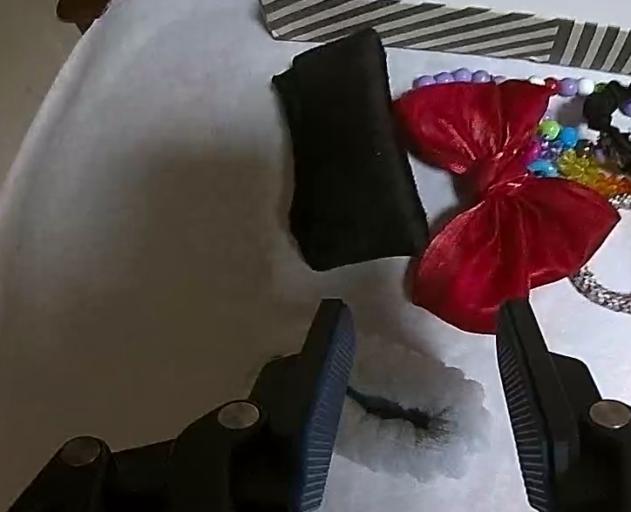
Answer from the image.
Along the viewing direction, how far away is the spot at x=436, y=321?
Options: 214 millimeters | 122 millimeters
214 millimeters
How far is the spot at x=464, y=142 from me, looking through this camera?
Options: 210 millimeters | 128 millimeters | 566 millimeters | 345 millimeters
210 millimeters
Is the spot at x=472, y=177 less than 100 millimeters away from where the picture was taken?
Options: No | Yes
No
